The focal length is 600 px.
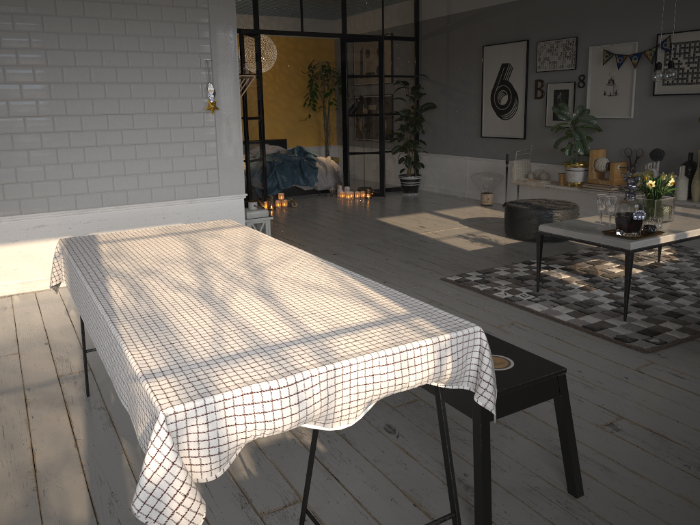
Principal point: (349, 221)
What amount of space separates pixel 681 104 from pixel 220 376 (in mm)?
6081

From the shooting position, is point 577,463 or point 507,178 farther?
point 507,178

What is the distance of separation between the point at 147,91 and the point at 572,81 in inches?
189

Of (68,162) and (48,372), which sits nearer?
(48,372)

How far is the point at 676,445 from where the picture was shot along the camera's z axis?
7.86ft

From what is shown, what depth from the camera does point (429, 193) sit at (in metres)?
9.39

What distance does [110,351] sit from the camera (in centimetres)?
164

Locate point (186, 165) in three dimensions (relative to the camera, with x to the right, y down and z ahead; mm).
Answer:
(-1368, -465, 5075)

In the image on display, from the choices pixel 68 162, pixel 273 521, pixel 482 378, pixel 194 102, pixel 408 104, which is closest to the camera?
pixel 482 378

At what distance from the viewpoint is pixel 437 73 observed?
916cm

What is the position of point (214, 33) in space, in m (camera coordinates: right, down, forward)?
(-1.13, -1.56, 5.03)

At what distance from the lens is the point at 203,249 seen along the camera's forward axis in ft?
8.07

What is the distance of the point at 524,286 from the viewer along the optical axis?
4439mm

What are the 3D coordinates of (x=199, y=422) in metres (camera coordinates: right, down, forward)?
(-0.29, 0.39, 1.18)

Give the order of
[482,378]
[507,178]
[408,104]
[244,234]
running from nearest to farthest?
[482,378]
[244,234]
[507,178]
[408,104]

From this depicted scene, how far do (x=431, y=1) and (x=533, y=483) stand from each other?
8142 mm

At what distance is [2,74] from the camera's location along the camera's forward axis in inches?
170

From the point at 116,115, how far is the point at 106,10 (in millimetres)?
782

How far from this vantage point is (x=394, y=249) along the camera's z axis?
5760 mm

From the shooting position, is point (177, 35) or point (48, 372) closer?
point (48, 372)

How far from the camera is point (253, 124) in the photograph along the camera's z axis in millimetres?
8017

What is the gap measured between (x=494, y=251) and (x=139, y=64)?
11.3 ft

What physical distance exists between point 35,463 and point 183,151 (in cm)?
310
